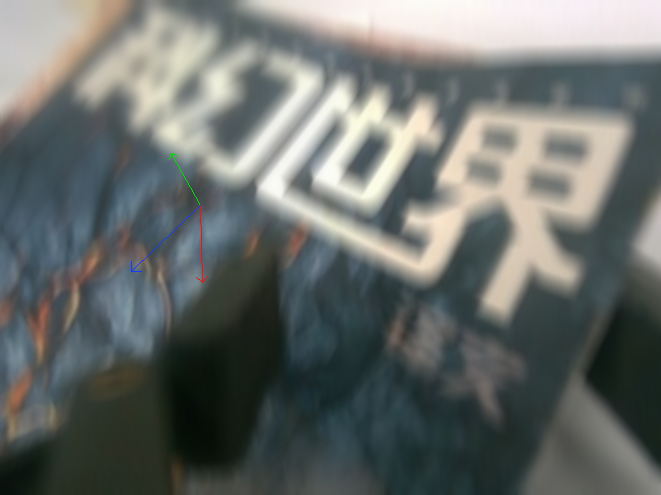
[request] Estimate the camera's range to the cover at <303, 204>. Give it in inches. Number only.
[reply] 5.0
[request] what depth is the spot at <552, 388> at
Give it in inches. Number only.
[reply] 3.0
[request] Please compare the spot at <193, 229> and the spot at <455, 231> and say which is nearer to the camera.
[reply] spot at <455, 231>
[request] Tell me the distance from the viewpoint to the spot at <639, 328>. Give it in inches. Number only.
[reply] 2.6
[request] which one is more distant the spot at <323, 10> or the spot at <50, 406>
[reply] spot at <323, 10>
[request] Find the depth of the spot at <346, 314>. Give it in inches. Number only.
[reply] 4.2
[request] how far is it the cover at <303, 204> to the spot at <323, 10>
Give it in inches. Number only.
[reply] 4.4
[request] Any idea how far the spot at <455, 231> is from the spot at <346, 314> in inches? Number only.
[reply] 1.2
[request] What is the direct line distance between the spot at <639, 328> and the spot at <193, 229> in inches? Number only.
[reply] 4.1
